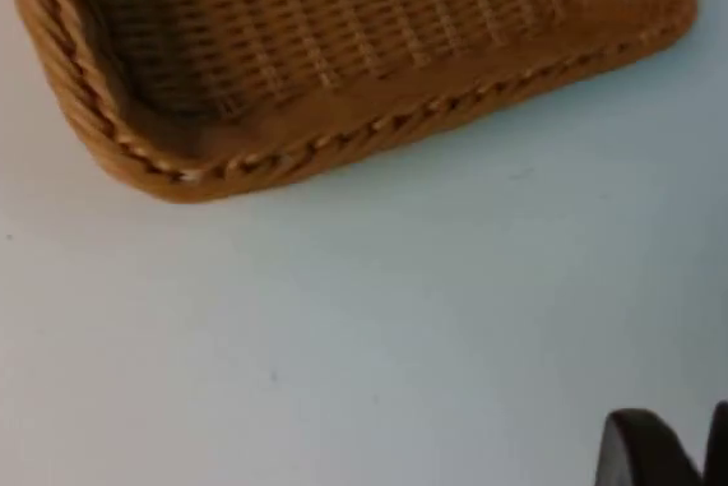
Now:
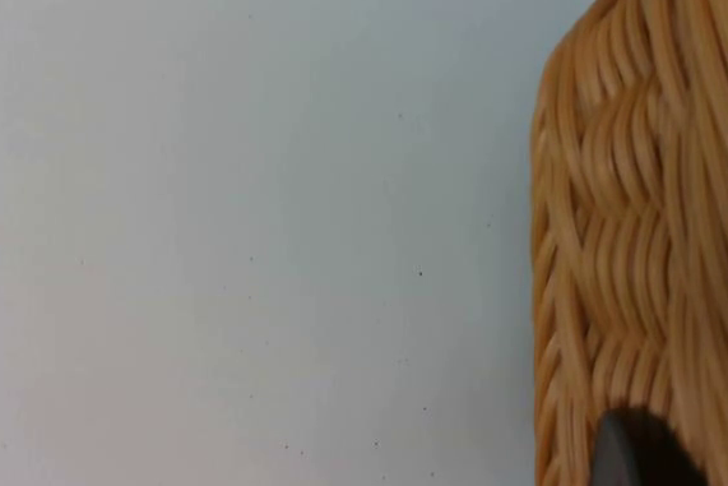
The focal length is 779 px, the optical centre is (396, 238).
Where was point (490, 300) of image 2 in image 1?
out of view
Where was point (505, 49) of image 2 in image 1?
out of view
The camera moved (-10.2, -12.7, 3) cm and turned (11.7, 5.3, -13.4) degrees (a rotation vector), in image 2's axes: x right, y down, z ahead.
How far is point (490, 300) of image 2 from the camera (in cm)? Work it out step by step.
Same point in image 1: out of view, so can't triangulate
Estimated depth ≈ 31.0 cm
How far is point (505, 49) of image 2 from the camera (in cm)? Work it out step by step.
Same point in image 1: out of view, so can't triangulate
Estimated depth ≈ 34.1 cm
